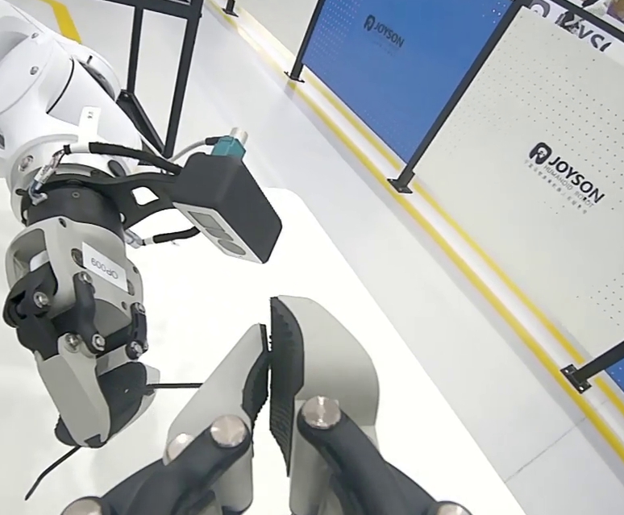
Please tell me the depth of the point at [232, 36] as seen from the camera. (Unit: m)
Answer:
2.03m.
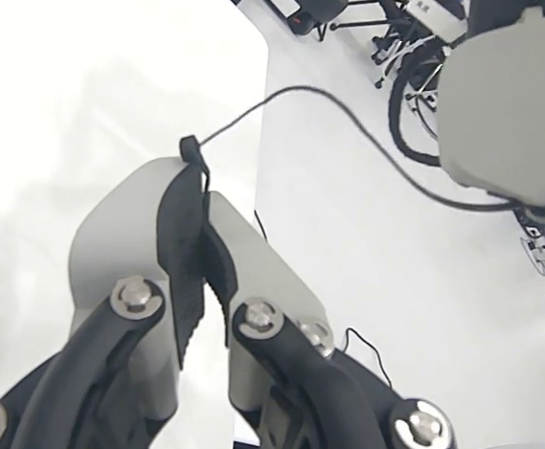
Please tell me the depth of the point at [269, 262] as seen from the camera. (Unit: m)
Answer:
0.11m.
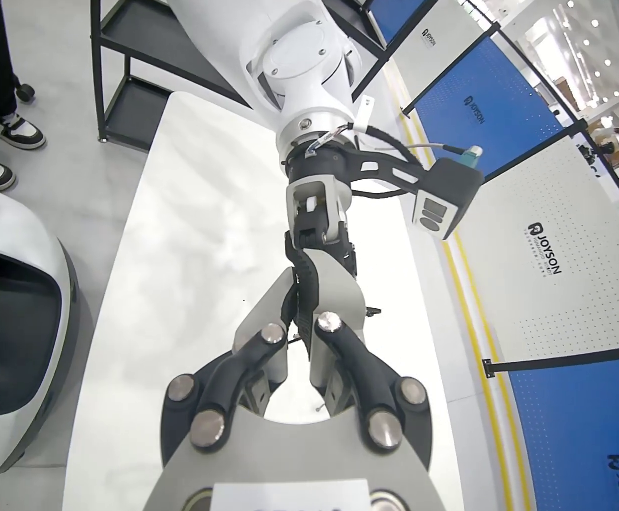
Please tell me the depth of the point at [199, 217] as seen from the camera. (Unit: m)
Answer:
0.33m.
